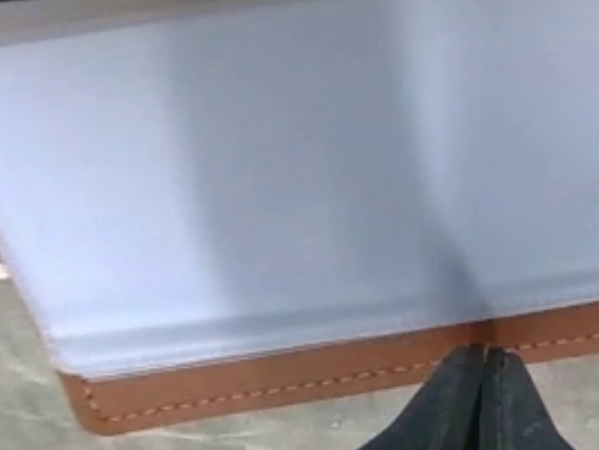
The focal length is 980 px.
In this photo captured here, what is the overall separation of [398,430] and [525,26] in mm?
51

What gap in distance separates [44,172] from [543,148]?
0.211 feet

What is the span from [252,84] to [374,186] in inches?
0.79

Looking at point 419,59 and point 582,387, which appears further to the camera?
point 582,387

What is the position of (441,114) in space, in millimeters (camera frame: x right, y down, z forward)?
(18, -14, 124)

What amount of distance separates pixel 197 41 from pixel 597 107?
0.050 metres

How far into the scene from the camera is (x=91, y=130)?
0.432ft

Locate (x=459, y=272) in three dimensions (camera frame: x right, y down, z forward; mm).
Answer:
(23, 7, 136)

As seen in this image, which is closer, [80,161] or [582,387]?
[80,161]

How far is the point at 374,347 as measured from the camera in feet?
0.495

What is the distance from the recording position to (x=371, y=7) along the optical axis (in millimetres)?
119

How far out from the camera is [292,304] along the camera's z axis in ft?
0.459

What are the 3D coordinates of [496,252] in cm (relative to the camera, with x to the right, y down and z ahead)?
(2.7, 0.4, 13.4)

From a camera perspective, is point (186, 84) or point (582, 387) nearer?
point (186, 84)

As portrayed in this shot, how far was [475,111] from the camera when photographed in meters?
0.124

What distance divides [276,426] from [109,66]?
0.073 m

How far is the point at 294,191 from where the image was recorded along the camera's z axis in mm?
132

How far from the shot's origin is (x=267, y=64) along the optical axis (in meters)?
0.124

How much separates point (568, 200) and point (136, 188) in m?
0.057

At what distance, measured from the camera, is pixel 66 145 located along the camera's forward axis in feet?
0.436

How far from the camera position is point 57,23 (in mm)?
126
